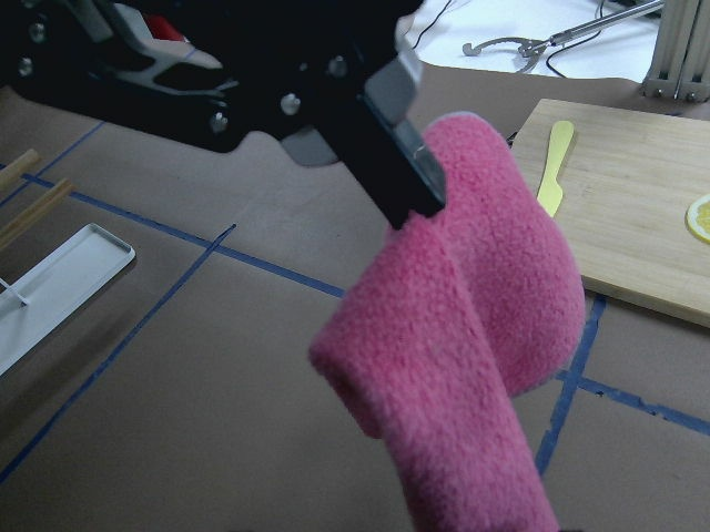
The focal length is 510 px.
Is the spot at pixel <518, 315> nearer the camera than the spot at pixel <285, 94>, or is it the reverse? spot at pixel <285, 94>
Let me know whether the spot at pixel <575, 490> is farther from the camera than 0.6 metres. Nope
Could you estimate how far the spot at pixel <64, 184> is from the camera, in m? 0.548
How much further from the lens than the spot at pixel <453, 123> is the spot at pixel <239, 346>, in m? 0.321
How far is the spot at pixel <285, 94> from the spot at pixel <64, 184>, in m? 0.515
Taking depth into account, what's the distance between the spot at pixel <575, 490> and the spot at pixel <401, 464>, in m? 0.264
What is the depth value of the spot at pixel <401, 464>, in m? 0.142
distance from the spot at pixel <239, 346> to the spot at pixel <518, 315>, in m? 0.368
